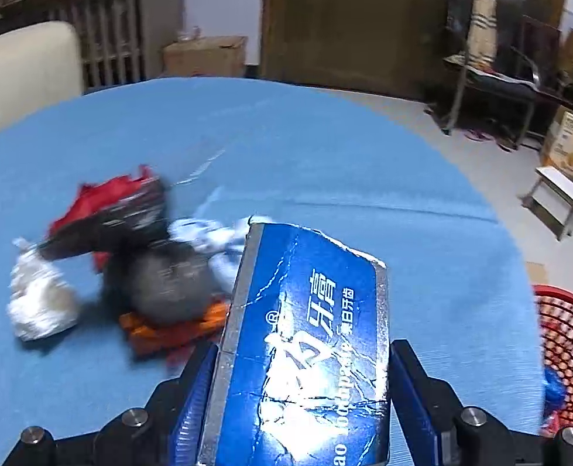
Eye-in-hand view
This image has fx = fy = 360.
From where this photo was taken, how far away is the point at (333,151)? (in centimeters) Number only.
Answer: 45.8
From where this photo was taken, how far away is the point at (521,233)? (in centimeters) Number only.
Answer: 139.6
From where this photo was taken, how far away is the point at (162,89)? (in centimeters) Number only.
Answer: 64.5
